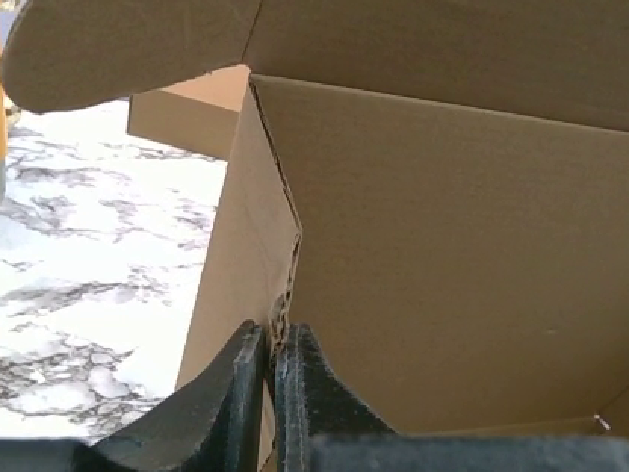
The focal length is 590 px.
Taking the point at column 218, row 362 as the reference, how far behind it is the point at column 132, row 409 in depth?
20.9 centimeters behind.
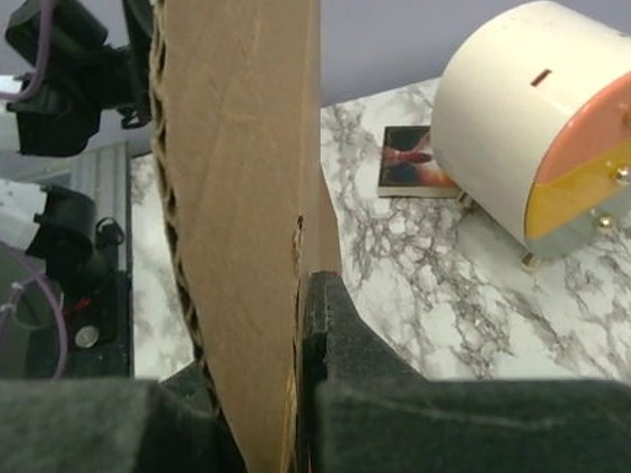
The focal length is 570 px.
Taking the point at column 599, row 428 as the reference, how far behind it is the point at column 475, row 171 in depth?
59.5 centimeters behind.
